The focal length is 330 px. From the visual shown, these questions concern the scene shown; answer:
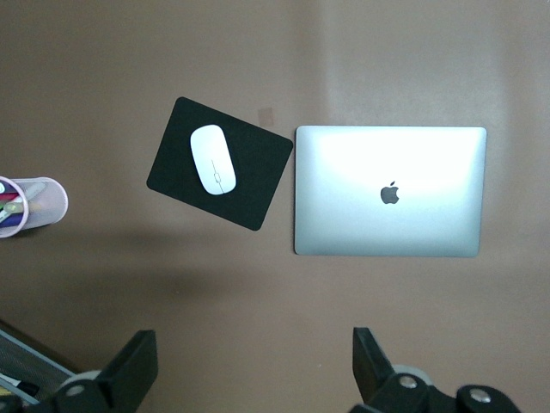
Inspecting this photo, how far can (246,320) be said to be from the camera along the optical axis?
0.58 m

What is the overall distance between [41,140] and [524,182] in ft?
2.65

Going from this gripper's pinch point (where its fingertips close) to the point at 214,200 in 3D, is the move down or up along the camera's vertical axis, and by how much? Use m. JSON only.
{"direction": "up", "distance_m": 0.079}

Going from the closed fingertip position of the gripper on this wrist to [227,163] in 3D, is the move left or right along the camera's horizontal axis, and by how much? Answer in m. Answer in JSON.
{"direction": "left", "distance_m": 0.070}

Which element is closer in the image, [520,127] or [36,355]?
[520,127]

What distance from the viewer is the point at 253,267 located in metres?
0.57

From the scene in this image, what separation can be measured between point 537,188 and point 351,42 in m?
0.38

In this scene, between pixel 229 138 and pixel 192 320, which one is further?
pixel 192 320

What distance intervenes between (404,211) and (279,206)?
0.670 feet

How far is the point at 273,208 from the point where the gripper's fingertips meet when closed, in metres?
0.40

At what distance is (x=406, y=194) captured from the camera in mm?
540

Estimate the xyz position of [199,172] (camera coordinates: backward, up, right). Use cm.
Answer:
(-53.5, 6.0, -12.5)

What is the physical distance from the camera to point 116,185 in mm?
566

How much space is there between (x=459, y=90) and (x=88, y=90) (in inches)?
23.83

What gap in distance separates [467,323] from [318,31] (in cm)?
54.7

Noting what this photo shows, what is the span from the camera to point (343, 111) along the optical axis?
0.54 meters

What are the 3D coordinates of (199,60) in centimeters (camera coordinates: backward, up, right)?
(-53.9, 24.3, -12.7)

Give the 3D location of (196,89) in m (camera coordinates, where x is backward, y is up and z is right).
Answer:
(-0.544, 0.197, -0.133)

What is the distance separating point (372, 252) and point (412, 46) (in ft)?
1.10

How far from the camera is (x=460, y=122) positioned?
1.744 feet

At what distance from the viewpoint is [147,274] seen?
1.902 ft

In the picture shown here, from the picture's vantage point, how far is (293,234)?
1.844ft

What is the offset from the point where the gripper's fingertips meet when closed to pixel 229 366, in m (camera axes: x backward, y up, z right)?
(-0.427, -0.217, -0.076)

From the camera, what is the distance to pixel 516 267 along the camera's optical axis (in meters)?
0.55

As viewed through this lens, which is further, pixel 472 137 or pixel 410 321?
pixel 410 321
